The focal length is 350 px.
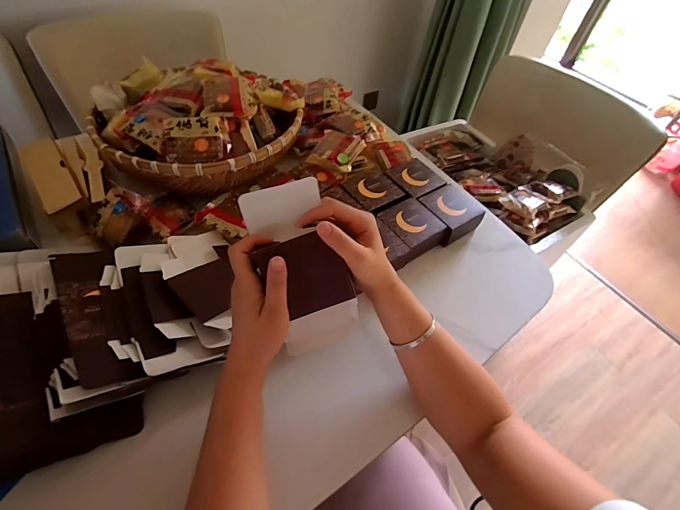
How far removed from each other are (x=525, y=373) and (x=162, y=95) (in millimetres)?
1359

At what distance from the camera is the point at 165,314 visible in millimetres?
429

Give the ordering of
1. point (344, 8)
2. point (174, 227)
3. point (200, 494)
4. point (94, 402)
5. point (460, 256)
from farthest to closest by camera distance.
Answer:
point (344, 8) > point (460, 256) > point (174, 227) > point (94, 402) > point (200, 494)

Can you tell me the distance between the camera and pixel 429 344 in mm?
410

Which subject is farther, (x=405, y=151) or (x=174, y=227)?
(x=405, y=151)

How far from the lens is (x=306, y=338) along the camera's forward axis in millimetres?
442

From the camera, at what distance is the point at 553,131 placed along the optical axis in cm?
92.9

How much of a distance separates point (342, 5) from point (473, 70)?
58.3cm

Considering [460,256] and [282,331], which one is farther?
[460,256]

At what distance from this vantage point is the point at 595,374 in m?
1.245

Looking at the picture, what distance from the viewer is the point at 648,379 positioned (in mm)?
1237

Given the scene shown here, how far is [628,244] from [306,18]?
5.763 ft

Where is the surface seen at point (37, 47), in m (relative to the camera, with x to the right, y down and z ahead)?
(-0.676, -0.464, 0.786)

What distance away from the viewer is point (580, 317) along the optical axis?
1.361m

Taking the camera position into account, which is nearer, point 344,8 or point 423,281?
point 423,281

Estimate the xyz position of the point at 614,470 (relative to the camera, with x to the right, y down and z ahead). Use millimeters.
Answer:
(827, 651, 1062)

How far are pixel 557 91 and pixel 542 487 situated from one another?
36.43 inches

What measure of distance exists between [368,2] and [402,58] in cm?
25.7

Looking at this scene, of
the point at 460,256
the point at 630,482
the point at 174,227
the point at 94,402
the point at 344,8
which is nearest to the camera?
the point at 94,402

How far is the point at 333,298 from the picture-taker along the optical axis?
1.263 ft

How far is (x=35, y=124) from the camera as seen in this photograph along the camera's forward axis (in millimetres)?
858

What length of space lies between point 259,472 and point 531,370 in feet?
3.981

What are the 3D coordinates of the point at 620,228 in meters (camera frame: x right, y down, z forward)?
(1.342, -0.126, 1.686)
